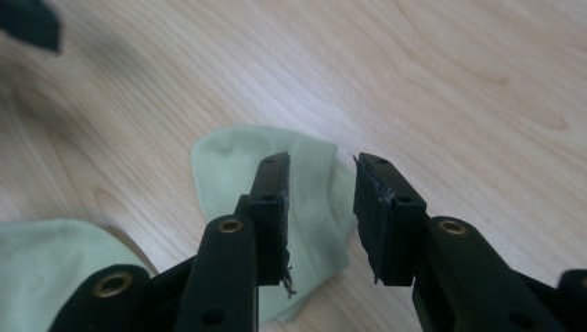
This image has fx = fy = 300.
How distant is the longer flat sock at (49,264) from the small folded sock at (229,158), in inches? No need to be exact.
4 in
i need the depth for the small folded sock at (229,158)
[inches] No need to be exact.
7 in
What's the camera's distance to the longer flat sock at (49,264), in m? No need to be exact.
0.15 m
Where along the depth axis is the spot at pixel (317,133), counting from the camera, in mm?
174 mm
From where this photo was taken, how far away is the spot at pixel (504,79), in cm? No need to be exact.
19 cm
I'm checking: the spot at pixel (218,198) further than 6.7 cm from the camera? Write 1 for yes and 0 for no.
1
